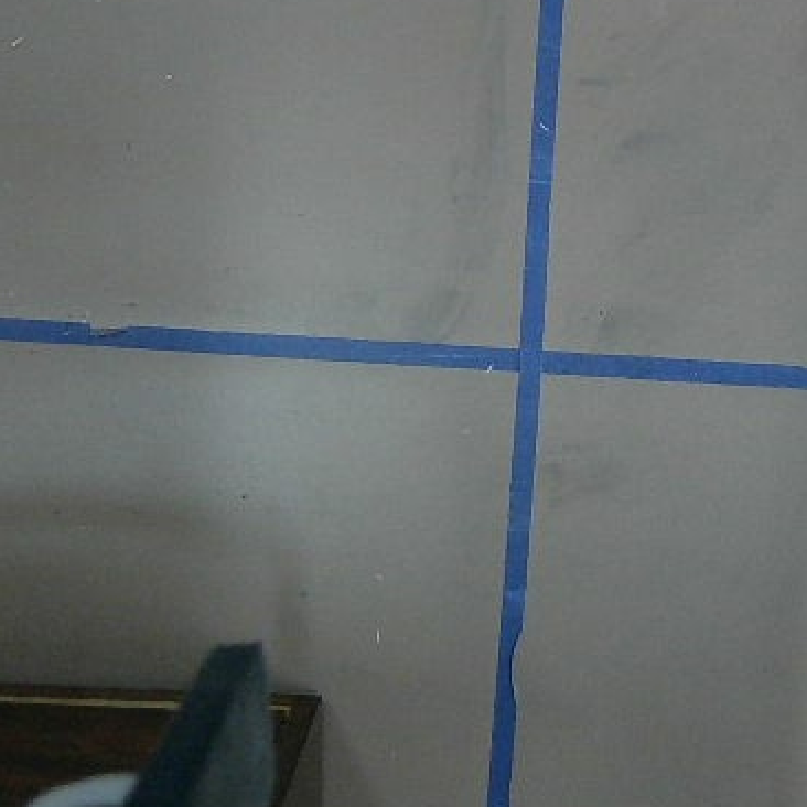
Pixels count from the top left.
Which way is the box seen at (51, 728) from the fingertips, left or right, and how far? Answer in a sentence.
With respect to the gripper tips, the lateral displacement of the box seen at (51, 728) is 19.6 cm left.
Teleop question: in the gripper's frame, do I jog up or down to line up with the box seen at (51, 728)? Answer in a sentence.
For pointing at the box seen at (51, 728), the required vertical shift in the tool frame is down.
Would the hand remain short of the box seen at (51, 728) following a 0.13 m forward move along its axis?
Yes.
